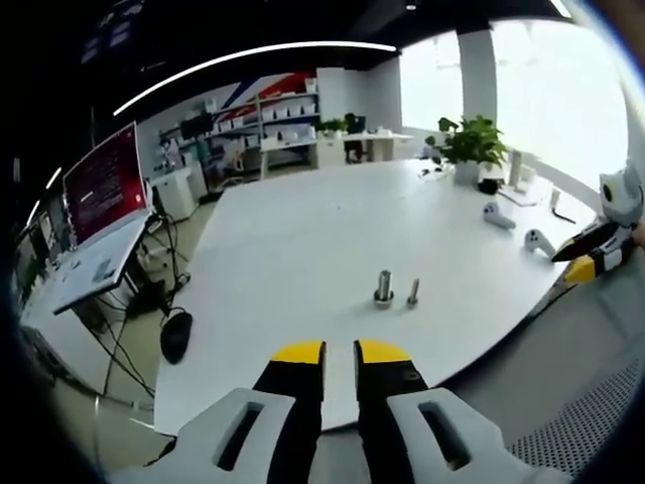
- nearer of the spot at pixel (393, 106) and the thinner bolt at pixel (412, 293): thinner bolt at pixel (412, 293)
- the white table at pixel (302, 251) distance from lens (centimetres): 50.8
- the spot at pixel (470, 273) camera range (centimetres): 38.8
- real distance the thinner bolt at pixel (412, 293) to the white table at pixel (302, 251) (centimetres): 27.6
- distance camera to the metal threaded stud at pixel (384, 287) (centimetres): 32.9
